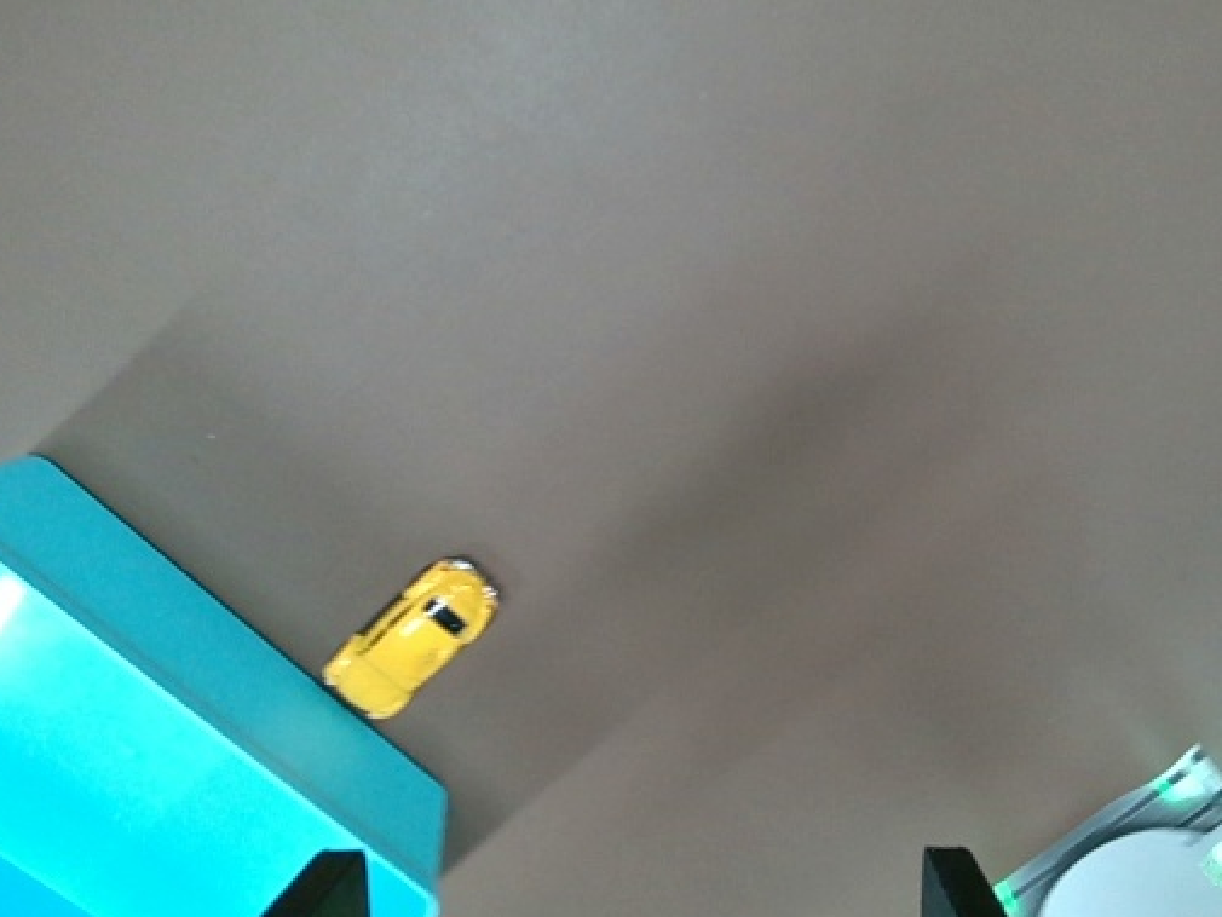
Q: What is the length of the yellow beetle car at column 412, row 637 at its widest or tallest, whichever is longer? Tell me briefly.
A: 10.7 cm end to end.
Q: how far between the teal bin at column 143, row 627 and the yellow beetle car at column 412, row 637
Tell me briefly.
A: Close to 13.0 cm.
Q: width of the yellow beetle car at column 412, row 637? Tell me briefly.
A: Roughly 4.5 cm.
